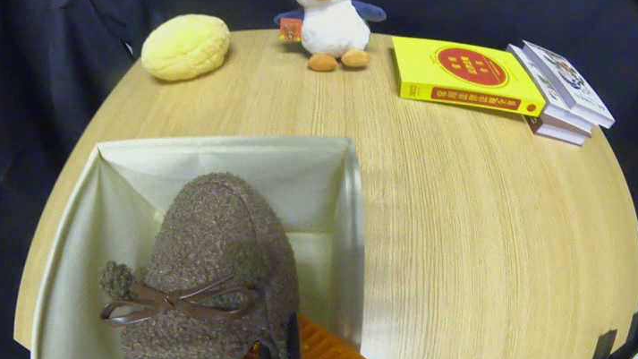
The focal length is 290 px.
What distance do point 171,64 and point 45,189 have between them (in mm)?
673

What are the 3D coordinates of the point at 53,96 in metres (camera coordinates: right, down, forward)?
(-0.766, -0.312, 0.567)

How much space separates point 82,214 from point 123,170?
0.057 meters

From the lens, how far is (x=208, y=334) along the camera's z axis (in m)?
0.094

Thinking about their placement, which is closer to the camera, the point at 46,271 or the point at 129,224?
the point at 46,271

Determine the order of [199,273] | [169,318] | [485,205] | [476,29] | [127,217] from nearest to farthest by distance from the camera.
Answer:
1. [169,318]
2. [199,273]
3. [127,217]
4. [485,205]
5. [476,29]

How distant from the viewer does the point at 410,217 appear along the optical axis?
1.110 ft

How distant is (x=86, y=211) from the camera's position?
16.8 cm

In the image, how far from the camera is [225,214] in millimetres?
144

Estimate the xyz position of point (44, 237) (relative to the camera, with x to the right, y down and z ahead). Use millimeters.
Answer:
(-448, 102, 315)

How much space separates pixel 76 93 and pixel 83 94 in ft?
0.094

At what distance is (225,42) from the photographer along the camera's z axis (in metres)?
0.458

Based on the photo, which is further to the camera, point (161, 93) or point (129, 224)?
point (161, 93)

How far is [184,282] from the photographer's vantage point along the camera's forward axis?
0.114 meters

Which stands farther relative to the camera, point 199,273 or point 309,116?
point 309,116

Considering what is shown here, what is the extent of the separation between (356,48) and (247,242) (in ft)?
1.501

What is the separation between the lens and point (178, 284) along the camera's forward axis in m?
0.113

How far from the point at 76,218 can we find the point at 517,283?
46.0 centimetres

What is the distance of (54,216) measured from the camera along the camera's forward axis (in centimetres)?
33.9

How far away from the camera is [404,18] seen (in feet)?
1.923

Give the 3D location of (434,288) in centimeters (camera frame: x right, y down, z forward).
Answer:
(13.2, 13.3, 28.6)

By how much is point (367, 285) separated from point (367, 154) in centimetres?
19.3

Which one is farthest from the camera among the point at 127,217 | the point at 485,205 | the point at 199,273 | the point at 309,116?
the point at 309,116
